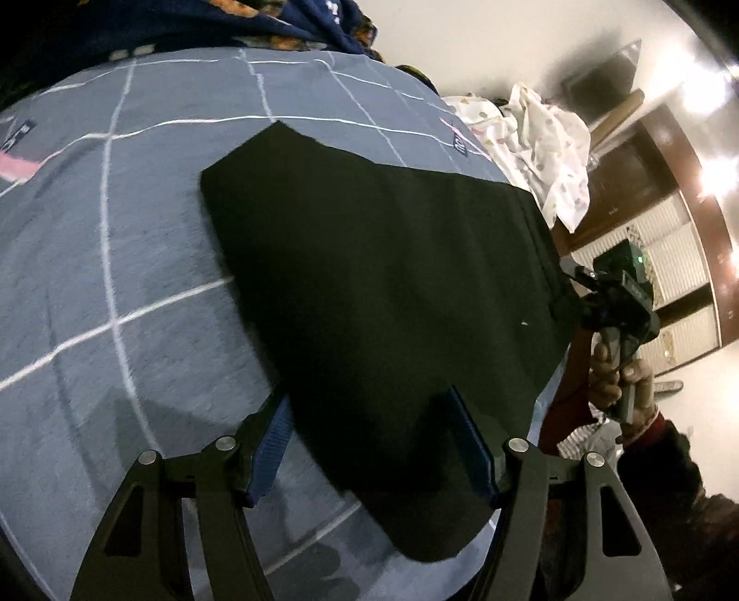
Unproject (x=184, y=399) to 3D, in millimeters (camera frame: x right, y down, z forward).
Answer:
(-74, 34, 93)

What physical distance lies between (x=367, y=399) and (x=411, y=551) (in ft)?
0.318

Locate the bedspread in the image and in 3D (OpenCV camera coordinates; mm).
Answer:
(139, 241), at (-109, -34, 99)

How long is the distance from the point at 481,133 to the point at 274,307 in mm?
875

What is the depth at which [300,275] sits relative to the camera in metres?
0.117

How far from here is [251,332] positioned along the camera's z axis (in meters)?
0.119

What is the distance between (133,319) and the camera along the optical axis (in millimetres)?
89

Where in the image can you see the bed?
(116, 259)

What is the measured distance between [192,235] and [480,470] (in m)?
0.154

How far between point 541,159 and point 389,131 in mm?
804

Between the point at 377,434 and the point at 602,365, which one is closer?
the point at 377,434

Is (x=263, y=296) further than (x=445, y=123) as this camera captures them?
No

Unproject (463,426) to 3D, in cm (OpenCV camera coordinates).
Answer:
(3.3, 4.0, 9.2)

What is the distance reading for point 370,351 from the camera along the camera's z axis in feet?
0.385

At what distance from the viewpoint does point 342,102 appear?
0.239 metres

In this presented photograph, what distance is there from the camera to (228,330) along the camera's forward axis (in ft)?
0.372

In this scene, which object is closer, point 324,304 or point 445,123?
point 324,304

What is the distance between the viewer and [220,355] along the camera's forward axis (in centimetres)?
10.8

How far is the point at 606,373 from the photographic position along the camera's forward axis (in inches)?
9.99

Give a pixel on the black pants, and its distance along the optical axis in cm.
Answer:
(379, 296), 13.2 cm
